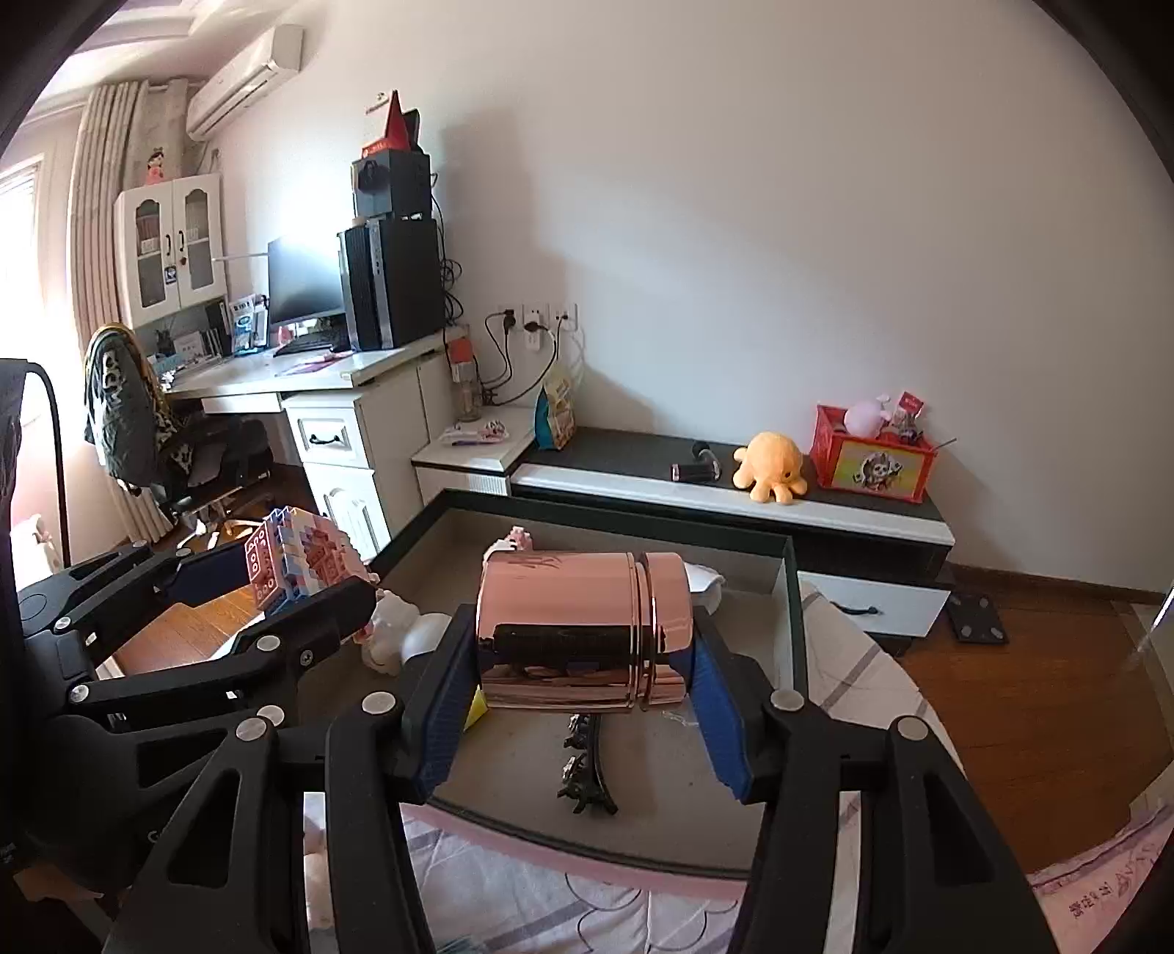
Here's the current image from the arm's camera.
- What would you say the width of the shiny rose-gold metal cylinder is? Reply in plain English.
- I'd estimate 49 mm.
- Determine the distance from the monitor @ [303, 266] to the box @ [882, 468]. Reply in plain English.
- I'd say 1960 mm.
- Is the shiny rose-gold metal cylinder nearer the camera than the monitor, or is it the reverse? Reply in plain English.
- The shiny rose-gold metal cylinder sits closer.
